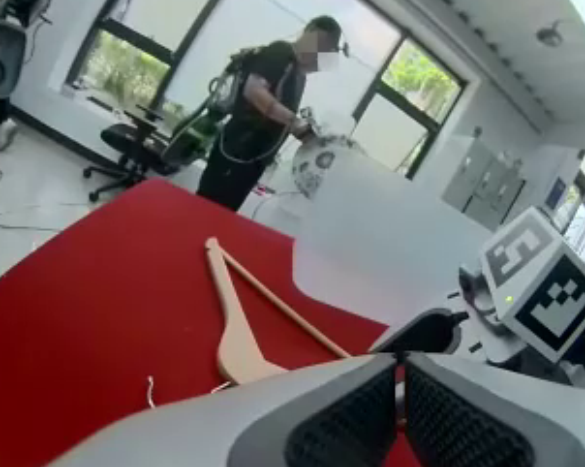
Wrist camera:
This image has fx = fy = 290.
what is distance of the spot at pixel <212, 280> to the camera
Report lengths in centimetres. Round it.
41 centimeters

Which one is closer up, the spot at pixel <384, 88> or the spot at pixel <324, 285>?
the spot at pixel <324, 285>

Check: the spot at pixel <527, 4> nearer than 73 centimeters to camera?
no

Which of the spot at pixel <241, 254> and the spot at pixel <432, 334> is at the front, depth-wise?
the spot at pixel <432, 334>

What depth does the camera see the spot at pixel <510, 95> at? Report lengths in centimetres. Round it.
243 centimeters

